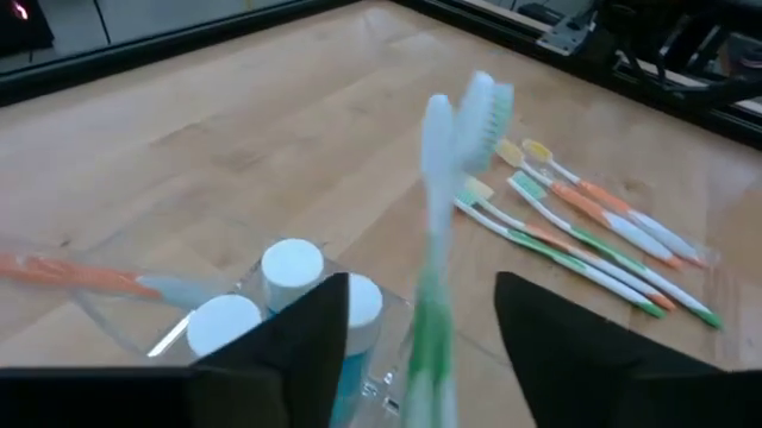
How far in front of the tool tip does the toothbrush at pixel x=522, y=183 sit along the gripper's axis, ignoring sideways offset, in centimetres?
22.8
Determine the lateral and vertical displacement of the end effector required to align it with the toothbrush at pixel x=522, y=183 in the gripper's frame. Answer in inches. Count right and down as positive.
(4.3, 1.2)
